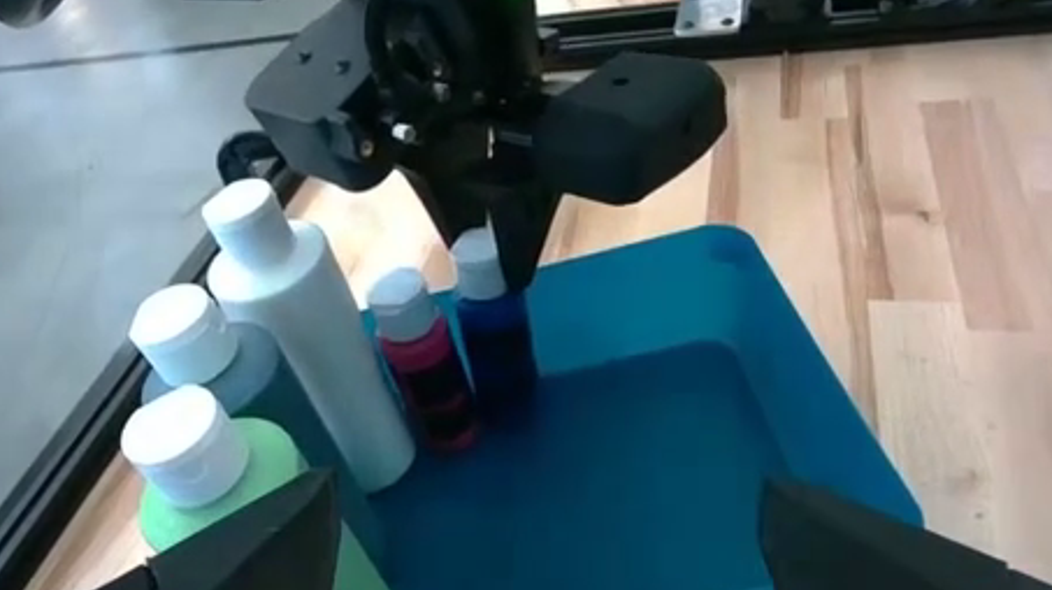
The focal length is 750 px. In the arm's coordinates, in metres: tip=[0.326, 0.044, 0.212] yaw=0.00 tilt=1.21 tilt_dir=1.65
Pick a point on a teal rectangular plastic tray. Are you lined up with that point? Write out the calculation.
Teal rectangular plastic tray: at (665, 470)
Going straight down, the gripper lands: below the picture
Gap right in the picture ≈ 0.039 m
Gap up in the picture ≈ 0.164 m
Picture right, in the arm's axes = (cos(yaw), sin(yaw)) = (cos(0.00), sin(0.00)) = (1.000, 0.000)
Picture up, in the arm's axes = (-sin(yaw), cos(yaw)) = (0.000, 1.000)
Move = gap right · picture right + gap up · picture up = 0.039 · (1.000, 0.000) + 0.164 · (0.000, 1.000) = (0.039, 0.164) m
New position = tip + move = (0.326, 0.044) + (0.039, 0.164) = (0.365, 0.208) m
Distance to move = √(0.039² + 0.164²) = 0.169 m
Lined up (within 0.02 m)? 0.169 ≥ 0.02, so no
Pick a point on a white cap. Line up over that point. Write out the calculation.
White cap: at (402, 303)
Going straight down, the gripper lands: below the picture
Gap right in the picture ≈ -0.062 m
Gap up in the picture ≈ 0.187 m
Picture right, in the arm's axes = (cos(yaw), sin(yaw)) = (cos(0.00), sin(0.00)) = (1.000, 0.000)
Picture up, in the arm's axes = (-sin(yaw), cos(yaw)) = (0.000, 1.000)
Move = gap right · picture right + gap up · picture up = -0.062 · (1.000, 0.000) + 0.187 · (0.000, 1.000) = (-0.062, 0.187) m
New position = tip + move = (0.326, 0.044) + (-0.062, 0.187) = (0.264, 0.231) m
Distance to move = √((-0.062)² + 0.187²) = 0.197 m
Lined up before the move (within 0.02 m)? 0.197 ≥ 0.02, so no
